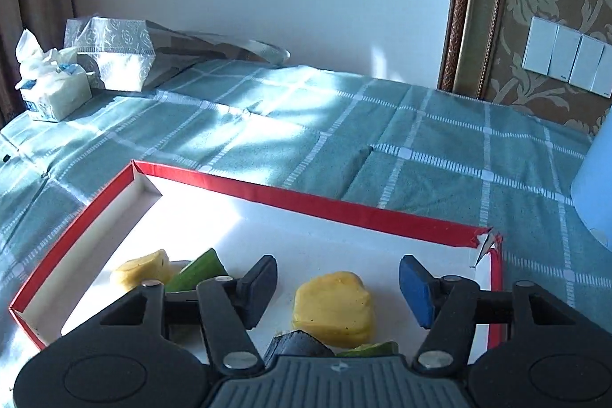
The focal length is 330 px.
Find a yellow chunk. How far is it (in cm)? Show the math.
Position in the image: (335, 309)
Edges: (293, 304), (374, 312)
Span in pixels = √((374 - 293)² + (312 - 304)²) = 81 px
Physical span ≈ 4.7 cm
Depth = focal length · physical span / span in pixels = 330 · 4.7 / 81 = 19.1 cm
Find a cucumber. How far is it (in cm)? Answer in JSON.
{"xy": [204, 265], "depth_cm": 18.5}
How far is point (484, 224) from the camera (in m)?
0.269
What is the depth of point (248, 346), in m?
0.061
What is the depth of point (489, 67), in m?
0.474
